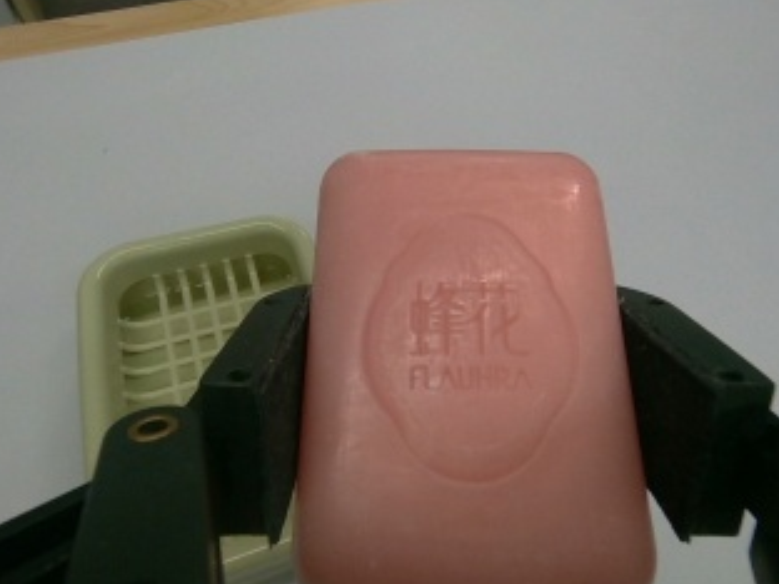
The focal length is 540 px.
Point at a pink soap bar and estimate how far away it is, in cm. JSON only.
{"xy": [470, 487], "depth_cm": 6.7}
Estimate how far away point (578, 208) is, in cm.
8.2
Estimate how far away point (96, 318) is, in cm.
18.4
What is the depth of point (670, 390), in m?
0.071
